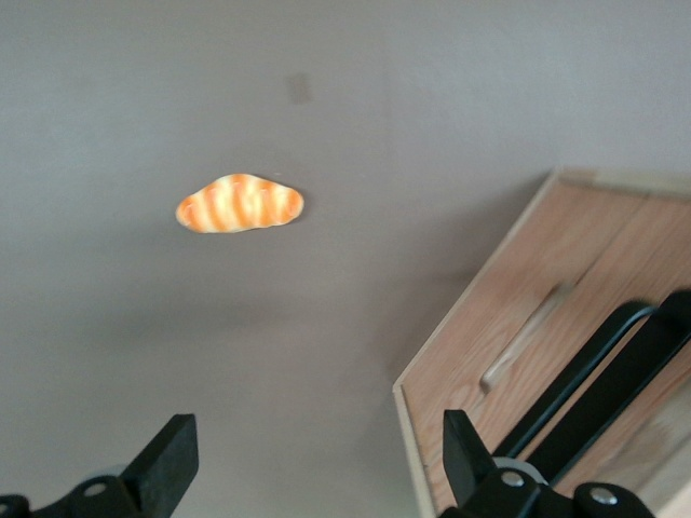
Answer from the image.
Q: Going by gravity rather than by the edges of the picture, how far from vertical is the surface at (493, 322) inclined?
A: 1°
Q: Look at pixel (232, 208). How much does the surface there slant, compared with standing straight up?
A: 86°
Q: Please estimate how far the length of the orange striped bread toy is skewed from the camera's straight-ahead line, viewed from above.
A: 85°
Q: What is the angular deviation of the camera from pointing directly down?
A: 15°
